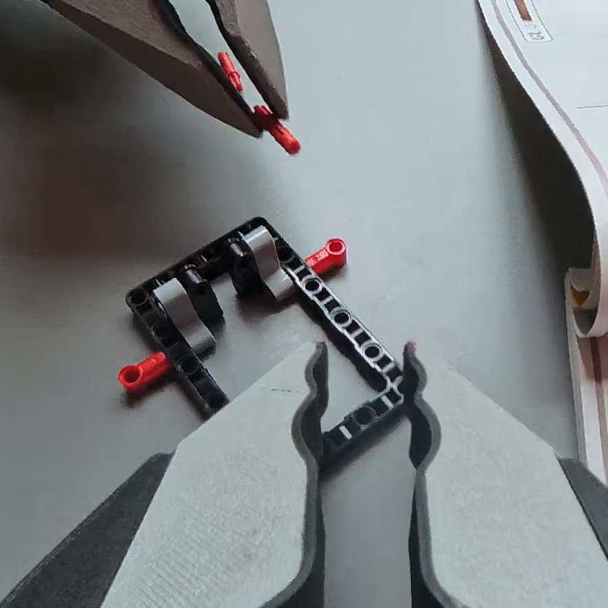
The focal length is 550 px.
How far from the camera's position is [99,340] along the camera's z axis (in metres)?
0.195

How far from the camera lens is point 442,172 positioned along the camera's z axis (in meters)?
0.221

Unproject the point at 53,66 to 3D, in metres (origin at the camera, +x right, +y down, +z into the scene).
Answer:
(-0.105, -0.097, 0.276)

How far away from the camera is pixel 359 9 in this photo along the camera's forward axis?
280 mm

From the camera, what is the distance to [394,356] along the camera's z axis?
17.9 cm

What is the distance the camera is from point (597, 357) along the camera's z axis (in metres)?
0.165

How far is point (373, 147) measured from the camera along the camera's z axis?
9.14 inches

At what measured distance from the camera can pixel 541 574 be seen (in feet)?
0.215

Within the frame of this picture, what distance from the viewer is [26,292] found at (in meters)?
0.210

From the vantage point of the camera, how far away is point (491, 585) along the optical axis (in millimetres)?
64
